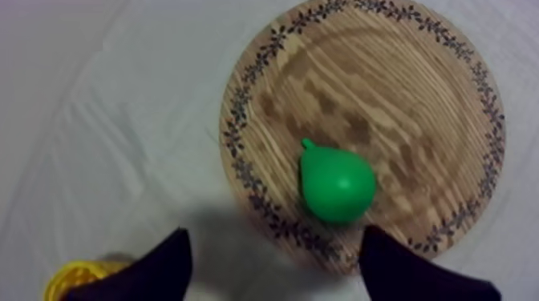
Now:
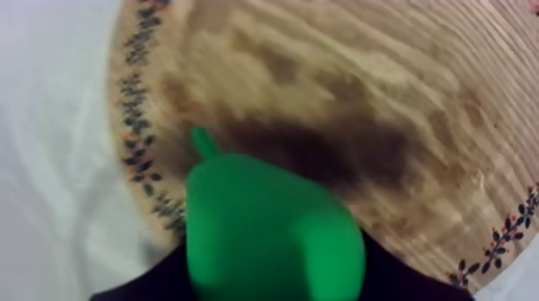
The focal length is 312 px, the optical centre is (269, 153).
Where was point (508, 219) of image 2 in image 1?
[443, 219]
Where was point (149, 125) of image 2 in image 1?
[245, 117]
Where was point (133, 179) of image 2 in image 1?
[225, 144]
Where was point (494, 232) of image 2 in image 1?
[433, 225]
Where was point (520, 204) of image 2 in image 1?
[453, 212]
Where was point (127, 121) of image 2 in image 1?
[232, 111]
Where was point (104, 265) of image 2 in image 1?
[175, 201]
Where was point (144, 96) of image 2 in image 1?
[247, 101]
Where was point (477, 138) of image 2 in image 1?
[428, 165]
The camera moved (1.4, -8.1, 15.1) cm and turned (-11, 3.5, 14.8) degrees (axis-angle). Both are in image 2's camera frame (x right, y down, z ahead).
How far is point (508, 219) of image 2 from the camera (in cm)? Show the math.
In image 1: (443, 219)
Lens distortion: too large to triangulate
Estimated depth ≈ 17.0 cm
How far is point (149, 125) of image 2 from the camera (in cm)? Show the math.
In image 1: (245, 117)
Lens distortion: too large to triangulate
Estimated depth ≈ 20.1 cm
